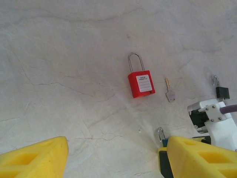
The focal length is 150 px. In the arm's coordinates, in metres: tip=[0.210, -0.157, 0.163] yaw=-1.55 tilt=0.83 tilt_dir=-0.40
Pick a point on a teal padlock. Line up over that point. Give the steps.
Teal padlock: pixel (160, 134)
Where the gripper would land: (78, 137)
Error right in the picture ~ 0.151 m
Error up in the picture ~ 0.004 m
Picture right, in the arm's axes = (cos(yaw), sin(yaw)) = (cos(-1.55), sin(-1.55)) = (0.021, -1.000)
Picture up, in the arm's axes = (-sin(yaw), cos(yaw)) = (1.000, 0.021)
Move = error right * picture right + error up * picture up = 0.151 * (0.021, -1.000) + 0.004 * (1.000, 0.021) = (0.007, -0.151) m
Goal = tip + move = (0.210, -0.157) + (0.007, -0.151) = (0.217, -0.308) m
Length of the move = sqrt(0.007**2 + (-0.151)**2) = 0.151 m
Lined up to begin with (within 0.02 m)? 0.151 >= 0.02, so no
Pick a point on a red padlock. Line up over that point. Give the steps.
Red padlock: pixel (140, 84)
Where the gripper would land: (78, 137)
Error right in the picture ~ 0.100 m
Error up in the picture ~ 0.091 m
Picture right, in the arm's axes = (cos(yaw), sin(yaw)) = (cos(-1.55), sin(-1.55)) = (0.021, -1.000)
Picture up, in the arm's axes = (-sin(yaw), cos(yaw)) = (1.000, 0.021)
Move = error right * picture right + error up * picture up = 0.100 * (0.021, -1.000) + 0.091 * (1.000, 0.021) = (0.093, -0.098) m
Goal = tip + move = (0.210, -0.157) + (0.093, -0.098) = (0.303, -0.255) m
Length of the move = sqrt(0.093**2 + (-0.098)**2) = 0.135 m
Lined up to begin with (within 0.02 m)? 0.135 >= 0.02, so no
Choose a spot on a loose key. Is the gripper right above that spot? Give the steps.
Loose key: pixel (170, 91)
Where the gripper would land: (78, 137)
Error right in the picture ~ 0.184 m
Error up in the picture ~ 0.089 m
Picture right, in the arm's axes = (cos(yaw), sin(yaw)) = (cos(-1.55), sin(-1.55)) = (0.021, -1.000)
Picture up, in the arm's axes = (-sin(yaw), cos(yaw)) = (1.000, 0.021)
Move = error right * picture right + error up * picture up = 0.184 * (0.021, -1.000) + 0.089 * (1.000, 0.021) = (0.093, -0.182) m
Goal = tip + move = (0.210, -0.157) + (0.093, -0.182) = (0.303, -0.339) m
Length of the move = sqrt(0.093**2 + (-0.182)**2) = 0.204 m
Lined up (within 0.02 m)? 0.204 >= 0.02, so no
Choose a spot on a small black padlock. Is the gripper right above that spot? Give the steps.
Small black padlock: pixel (222, 91)
Where the gripper would land: (78, 137)
Error right in the picture ~ 0.340 m
Error up in the picture ~ 0.101 m
Picture right, in the arm's axes = (cos(yaw), sin(yaw)) = (cos(-1.55), sin(-1.55)) = (0.021, -1.000)
Picture up, in the arm's axes = (-sin(yaw), cos(yaw)) = (1.000, 0.021)
Move = error right * picture right + error up * picture up = 0.340 * (0.021, -1.000) + 0.101 * (1.000, 0.021) = (0.108, -0.338) m
Goal = tip + move = (0.210, -0.157) + (0.108, -0.338) = (0.318, -0.495) m
Length of the move = sqrt(0.108**2 + (-0.338)**2) = 0.355 m
Lined up (within 0.02 m)? 0.355 >= 0.02, so no
